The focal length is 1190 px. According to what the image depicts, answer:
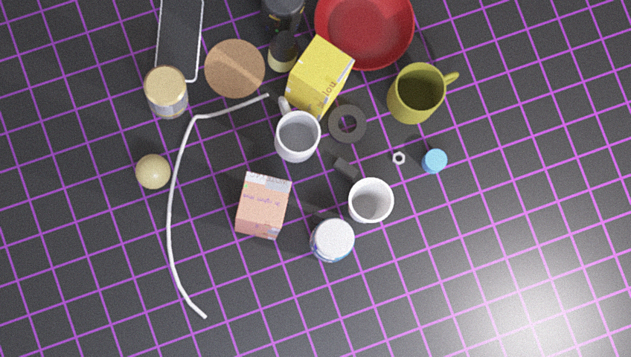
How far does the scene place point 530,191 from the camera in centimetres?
200.4

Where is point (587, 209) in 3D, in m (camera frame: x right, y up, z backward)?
(0.460, -0.052, -2.007)

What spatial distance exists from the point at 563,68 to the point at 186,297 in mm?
751

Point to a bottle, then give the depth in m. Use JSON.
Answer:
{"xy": [283, 52], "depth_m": 1.881}

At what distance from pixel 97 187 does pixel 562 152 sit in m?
0.784

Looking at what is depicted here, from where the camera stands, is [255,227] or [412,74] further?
[412,74]

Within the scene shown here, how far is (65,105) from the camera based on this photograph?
1964 mm

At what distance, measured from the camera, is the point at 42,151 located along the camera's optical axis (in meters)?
1.951

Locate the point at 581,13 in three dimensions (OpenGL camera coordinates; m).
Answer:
(0.461, 0.285, -2.053)

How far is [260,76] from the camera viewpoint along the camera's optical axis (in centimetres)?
199.2

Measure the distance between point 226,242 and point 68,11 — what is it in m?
0.470

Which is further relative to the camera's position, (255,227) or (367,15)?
(367,15)

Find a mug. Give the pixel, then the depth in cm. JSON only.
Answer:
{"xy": [417, 92], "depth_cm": 200.8}

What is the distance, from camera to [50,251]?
193.0 cm

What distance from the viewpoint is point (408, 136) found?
6.565 feet

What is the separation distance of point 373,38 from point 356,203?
0.284m

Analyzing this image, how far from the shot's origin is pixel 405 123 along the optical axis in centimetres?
199.8

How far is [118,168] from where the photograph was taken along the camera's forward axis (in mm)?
1957
